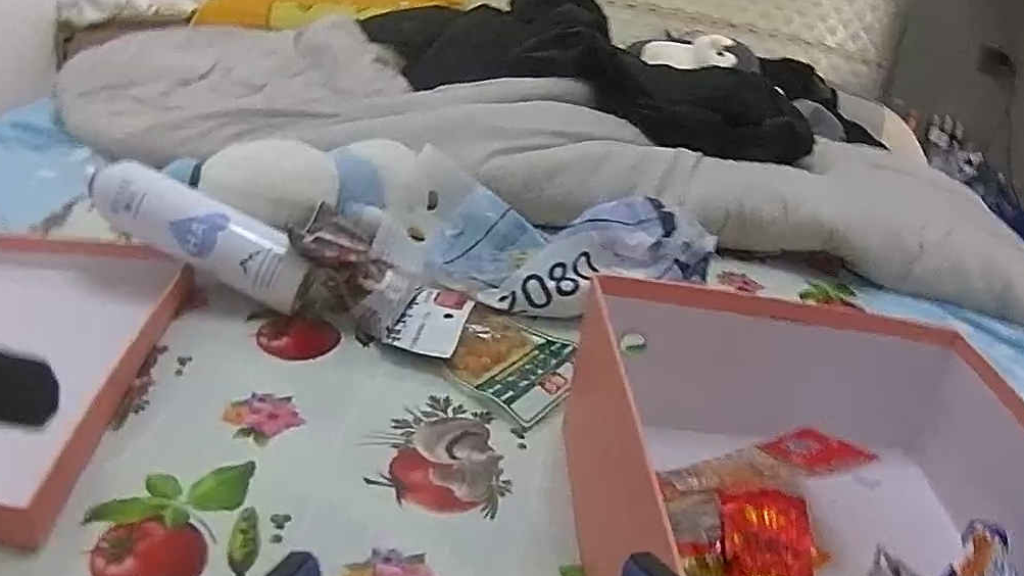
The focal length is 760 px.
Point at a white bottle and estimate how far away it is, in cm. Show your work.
Position in the image: (199, 229)
Endpoints: (194, 269), (226, 205)
Size in the image = sqrt((226 - 194)^2 + (269 - 205)^2) = 72 px
True size: about 5.9 cm
Distance = focal length * true size / size in the image = 760 * 5.9 / 72 = 62.3 cm
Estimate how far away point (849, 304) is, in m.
0.786
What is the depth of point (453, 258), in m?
0.699
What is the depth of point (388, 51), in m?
1.227
